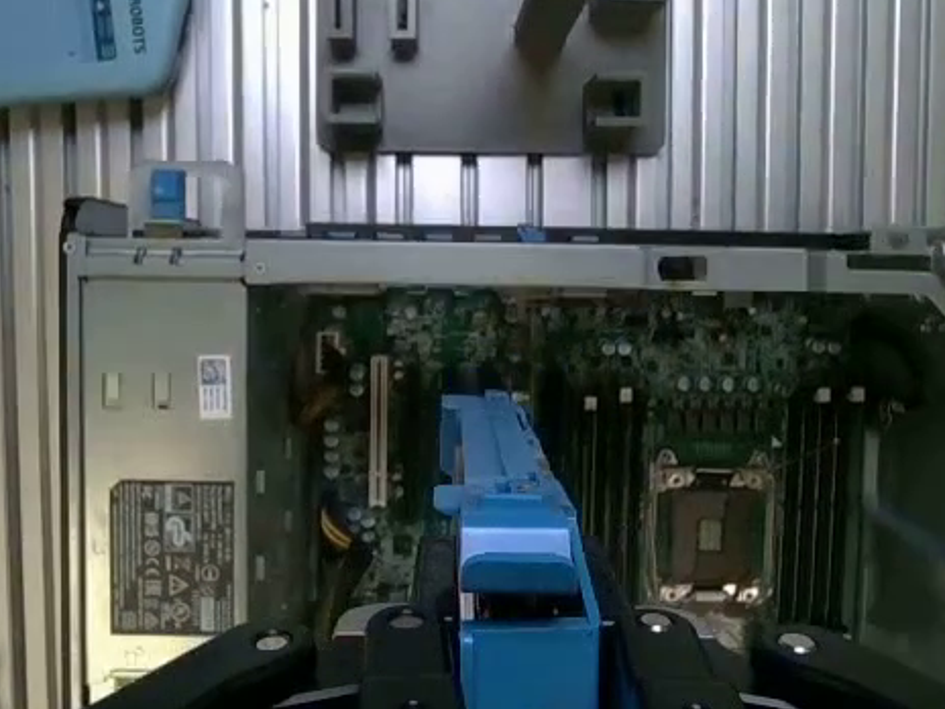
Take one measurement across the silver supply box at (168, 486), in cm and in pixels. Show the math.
Real size ≈ 7.0 cm
Opposite edges: (72, 488), (246, 486)
Size in the image = √((246 - 72)² + (488 - 486)²) = 174 px
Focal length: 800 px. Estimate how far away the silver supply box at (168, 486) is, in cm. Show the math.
Depth = focal length × real size / size in the image = 800 × 7.0 / 174 = 32.2 cm
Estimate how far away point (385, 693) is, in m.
0.088
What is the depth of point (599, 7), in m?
0.454
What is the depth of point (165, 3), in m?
0.437
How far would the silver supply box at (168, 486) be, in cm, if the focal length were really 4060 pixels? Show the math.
Depth = focal length × real size / size in the image = 4060 × 7.0 / 174 = 163.3 cm
